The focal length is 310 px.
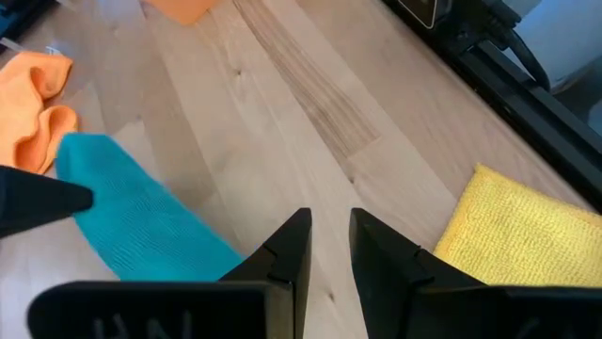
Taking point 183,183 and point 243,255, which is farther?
point 183,183

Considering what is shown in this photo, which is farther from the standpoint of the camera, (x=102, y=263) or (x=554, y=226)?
(x=102, y=263)

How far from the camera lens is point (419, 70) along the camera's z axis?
0.210 meters

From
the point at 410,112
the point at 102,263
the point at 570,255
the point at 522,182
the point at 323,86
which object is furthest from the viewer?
the point at 102,263

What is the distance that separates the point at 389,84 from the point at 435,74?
0.098 feet

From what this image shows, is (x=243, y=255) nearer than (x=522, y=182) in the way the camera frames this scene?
No

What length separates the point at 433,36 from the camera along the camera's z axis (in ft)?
0.677

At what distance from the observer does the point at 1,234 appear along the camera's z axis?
0.542ft

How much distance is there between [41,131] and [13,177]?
255 millimetres

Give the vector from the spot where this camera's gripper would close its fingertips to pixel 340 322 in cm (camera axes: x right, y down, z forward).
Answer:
(1.3, 7.3, 7.7)

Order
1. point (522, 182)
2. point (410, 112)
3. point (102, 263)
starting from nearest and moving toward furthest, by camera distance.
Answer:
point (522, 182), point (410, 112), point (102, 263)

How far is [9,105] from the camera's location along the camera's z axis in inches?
15.11

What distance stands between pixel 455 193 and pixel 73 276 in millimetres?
338

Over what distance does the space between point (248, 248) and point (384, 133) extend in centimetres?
12.7

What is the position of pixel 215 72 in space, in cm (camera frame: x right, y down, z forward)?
(-8.2, -9.3, 28.5)

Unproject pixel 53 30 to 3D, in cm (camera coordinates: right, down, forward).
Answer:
(-35.9, -20.3, 43.2)

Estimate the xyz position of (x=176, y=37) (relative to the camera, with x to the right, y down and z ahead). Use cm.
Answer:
(-13.5, -14.4, 32.2)

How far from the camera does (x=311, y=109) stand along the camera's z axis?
0.769 feet

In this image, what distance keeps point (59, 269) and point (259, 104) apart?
10.15 inches

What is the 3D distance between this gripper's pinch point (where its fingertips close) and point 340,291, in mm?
100

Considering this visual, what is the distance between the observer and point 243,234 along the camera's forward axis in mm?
228

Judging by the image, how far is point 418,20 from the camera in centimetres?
21.4

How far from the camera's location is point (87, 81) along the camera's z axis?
0.365m

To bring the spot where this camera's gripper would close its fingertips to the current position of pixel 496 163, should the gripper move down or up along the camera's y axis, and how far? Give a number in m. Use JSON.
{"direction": "up", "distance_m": 0.024}

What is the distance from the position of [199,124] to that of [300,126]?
10.1 cm

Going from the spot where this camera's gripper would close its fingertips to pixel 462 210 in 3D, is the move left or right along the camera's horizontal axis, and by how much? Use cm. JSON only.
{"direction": "right", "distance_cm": 8.2}

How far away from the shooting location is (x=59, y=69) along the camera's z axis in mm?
379
